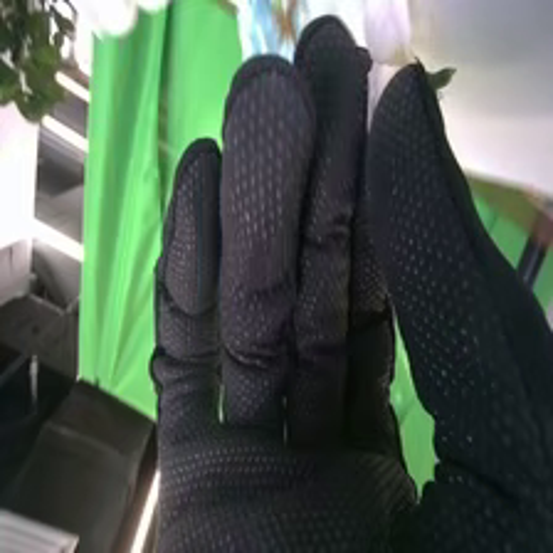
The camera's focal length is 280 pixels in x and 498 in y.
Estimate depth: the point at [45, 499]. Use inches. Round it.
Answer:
73 in
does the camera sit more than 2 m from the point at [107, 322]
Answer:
nope
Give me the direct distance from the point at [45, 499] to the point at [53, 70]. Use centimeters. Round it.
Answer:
185 cm
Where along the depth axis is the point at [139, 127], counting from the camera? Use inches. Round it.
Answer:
44 in
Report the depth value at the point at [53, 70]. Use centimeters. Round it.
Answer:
225 cm
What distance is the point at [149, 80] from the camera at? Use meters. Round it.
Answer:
1.08 m
